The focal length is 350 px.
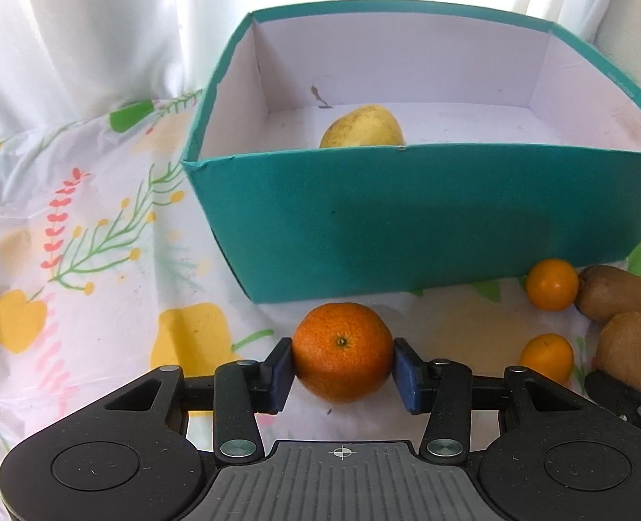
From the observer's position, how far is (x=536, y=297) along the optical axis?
6.95 inches

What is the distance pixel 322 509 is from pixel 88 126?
0.424 m

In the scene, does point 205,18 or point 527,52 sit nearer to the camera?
point 527,52

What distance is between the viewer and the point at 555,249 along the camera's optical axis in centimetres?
17.2

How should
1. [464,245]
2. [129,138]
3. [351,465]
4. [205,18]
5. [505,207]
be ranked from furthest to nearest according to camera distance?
[129,138] → [205,18] → [464,245] → [505,207] → [351,465]

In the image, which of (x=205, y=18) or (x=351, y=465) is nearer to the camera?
(x=351, y=465)

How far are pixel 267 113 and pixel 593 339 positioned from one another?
13.05 inches

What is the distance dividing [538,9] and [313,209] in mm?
566

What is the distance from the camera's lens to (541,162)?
0.116 m

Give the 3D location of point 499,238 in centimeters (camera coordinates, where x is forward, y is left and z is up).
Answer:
(16.0, -9.0, 1.1)

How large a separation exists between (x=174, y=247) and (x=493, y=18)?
331 mm

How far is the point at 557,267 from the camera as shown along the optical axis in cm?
16.9

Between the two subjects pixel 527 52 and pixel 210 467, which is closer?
pixel 210 467

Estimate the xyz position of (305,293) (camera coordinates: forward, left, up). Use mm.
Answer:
(197, 8, -18)

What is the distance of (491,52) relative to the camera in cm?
25.8

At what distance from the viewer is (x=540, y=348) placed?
0.149 m

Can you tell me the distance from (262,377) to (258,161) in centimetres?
7.1

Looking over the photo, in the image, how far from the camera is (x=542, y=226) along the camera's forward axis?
0.153 meters

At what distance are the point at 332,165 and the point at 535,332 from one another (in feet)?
0.519

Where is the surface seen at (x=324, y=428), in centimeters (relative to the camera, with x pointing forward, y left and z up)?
(16.4, -0.1, -8.5)

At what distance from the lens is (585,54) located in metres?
0.196

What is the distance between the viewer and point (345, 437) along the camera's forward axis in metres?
0.160

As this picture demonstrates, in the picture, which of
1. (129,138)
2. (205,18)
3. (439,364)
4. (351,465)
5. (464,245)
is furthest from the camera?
(129,138)
